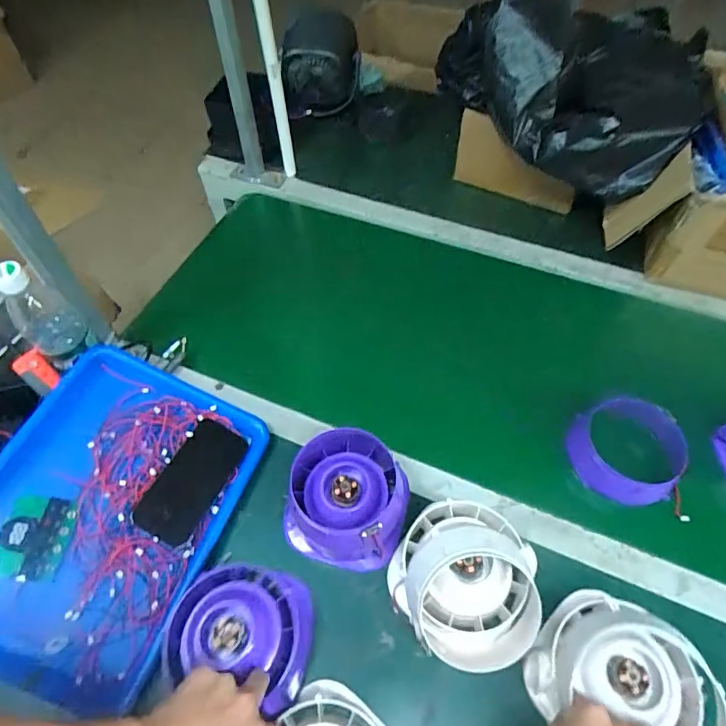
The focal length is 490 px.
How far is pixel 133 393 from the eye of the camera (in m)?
0.624

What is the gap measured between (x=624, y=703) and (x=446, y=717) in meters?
0.162

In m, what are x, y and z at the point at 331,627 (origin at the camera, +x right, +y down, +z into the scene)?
(-0.034, 0.278, 0.530)

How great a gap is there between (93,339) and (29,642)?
329 mm

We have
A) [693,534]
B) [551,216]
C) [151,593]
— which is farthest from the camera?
[551,216]

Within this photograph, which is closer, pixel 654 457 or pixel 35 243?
pixel 35 243

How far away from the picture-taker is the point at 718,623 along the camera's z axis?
0.523 meters

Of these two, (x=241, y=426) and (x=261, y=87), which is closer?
(x=241, y=426)

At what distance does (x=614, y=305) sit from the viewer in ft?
2.676

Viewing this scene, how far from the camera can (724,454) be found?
62.6cm

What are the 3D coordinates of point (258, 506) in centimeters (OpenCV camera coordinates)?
(-12.5, 17.0, 59.5)

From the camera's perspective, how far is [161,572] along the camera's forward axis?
1.803ft

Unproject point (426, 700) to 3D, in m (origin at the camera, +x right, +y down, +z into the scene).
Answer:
(0.062, 0.330, 0.495)

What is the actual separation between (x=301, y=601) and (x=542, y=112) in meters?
0.698

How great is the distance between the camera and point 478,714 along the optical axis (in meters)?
0.492

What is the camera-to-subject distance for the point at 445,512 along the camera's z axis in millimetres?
560

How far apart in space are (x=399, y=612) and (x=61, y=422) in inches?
17.37

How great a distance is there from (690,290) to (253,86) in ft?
2.733

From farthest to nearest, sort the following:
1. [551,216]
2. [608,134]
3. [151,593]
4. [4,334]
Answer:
[551,216] > [608,134] > [4,334] > [151,593]

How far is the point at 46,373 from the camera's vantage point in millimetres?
610

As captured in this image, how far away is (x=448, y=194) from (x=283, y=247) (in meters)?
0.341

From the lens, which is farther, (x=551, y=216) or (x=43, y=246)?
(x=551, y=216)

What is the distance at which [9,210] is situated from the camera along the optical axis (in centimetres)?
52.6
